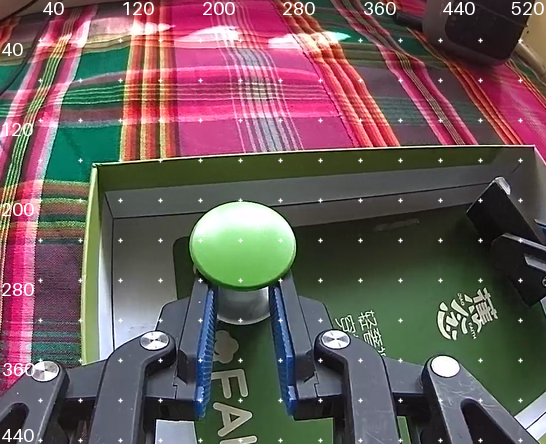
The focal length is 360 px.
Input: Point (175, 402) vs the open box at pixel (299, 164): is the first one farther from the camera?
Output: no
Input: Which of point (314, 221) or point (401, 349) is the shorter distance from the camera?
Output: point (401, 349)
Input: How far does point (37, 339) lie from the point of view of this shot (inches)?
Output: 4.4 inches
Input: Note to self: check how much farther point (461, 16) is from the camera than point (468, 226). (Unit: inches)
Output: 3.4 inches
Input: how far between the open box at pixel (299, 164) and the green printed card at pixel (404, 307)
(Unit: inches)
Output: 3.0 inches
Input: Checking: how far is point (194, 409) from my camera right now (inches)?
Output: 2.7 inches
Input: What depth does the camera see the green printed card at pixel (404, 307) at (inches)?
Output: 5.8 inches
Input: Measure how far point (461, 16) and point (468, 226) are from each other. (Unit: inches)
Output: 8.8 inches
